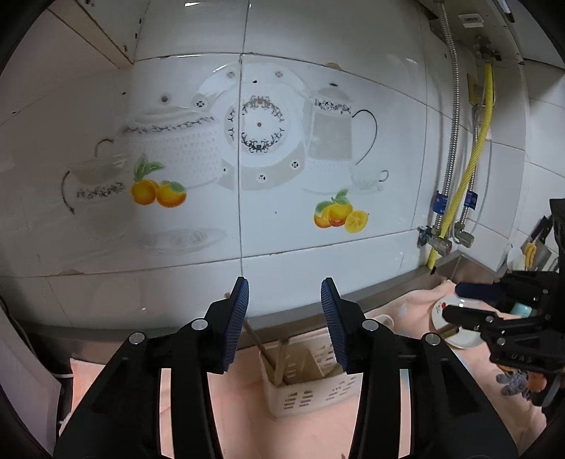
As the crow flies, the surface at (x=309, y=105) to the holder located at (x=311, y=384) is 0.320 metres.
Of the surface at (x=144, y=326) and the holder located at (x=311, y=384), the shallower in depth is the holder located at (x=311, y=384).
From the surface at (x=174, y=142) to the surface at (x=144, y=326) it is 0.268 metres.
